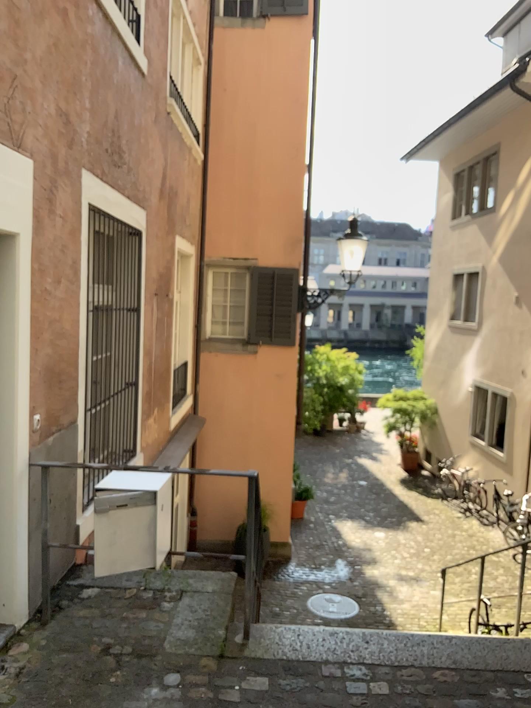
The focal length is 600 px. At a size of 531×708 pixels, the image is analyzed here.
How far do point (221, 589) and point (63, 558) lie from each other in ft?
3.28

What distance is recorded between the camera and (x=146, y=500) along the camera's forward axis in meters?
2.84

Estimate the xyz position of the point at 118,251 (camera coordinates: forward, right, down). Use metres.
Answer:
(4.65, -1.15, -0.78)

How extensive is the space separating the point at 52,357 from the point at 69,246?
681 millimetres

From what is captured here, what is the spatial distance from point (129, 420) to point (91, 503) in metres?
2.15

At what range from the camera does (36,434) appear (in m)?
3.25

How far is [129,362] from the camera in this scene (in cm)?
490

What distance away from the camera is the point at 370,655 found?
9.96 ft

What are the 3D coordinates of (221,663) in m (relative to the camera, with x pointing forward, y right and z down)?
(2.91, -0.22, 1.52)

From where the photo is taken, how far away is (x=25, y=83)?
288 cm

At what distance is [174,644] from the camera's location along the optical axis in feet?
9.96

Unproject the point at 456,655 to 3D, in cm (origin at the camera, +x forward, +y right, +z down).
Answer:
(308, 98, 157)

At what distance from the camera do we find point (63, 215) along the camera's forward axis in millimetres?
3494

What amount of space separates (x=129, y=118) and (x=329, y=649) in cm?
404

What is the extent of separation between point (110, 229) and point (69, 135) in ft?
3.37

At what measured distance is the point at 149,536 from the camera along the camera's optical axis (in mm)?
2857

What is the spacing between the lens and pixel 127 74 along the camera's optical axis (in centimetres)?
470
